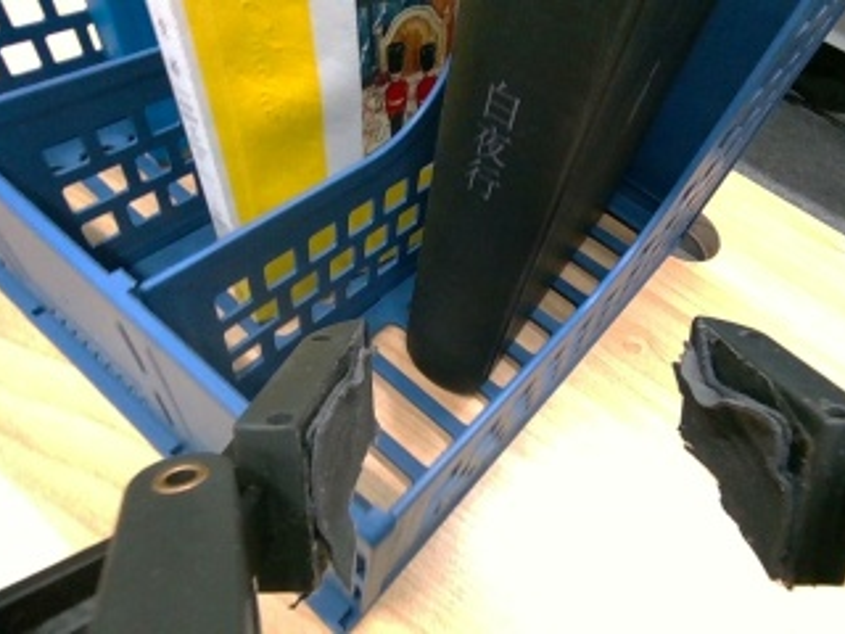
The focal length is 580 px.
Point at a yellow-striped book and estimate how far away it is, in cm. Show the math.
Pixel: (260, 91)
Edges: (182, 118), (360, 71)
Size in the image = √((360 - 182)² + (118 - 71)²) = 184 px
Real size ≈ 5.9 cm
Depth = focal length × real size / size in the image = 580 × 5.9 / 184 = 18.6 cm
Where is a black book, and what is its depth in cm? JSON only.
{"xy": [545, 159], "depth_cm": 14.2}
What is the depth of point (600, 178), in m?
0.196
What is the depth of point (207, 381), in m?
0.122
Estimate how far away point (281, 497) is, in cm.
7.1
